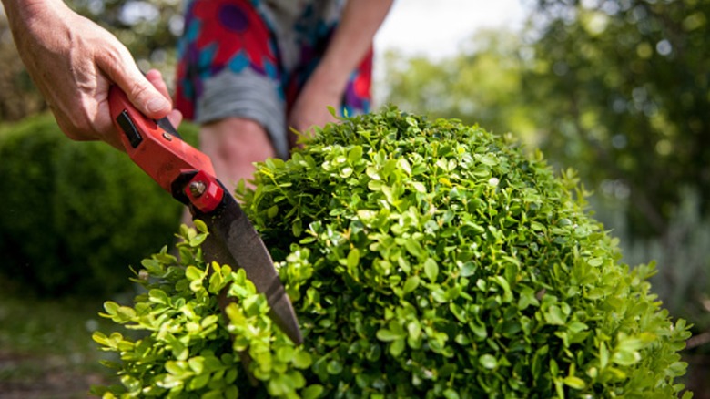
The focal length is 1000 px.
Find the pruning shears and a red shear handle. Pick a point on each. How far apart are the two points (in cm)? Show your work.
Pruning shears: at (203, 202), depth ≈ 81.3 cm
Red shear handle: at (164, 155), depth ≈ 83.7 cm
Difference in the image plane ≈ 5.3 cm
Depth difference = 83.7 − 81.3 = 2.4 cm
Distance = √(difference in the image plane² + depth difference²) = √(5.3² + 2.4²) = 5.8 cm
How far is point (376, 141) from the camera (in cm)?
83.4
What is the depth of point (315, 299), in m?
0.75
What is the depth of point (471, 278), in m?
0.76
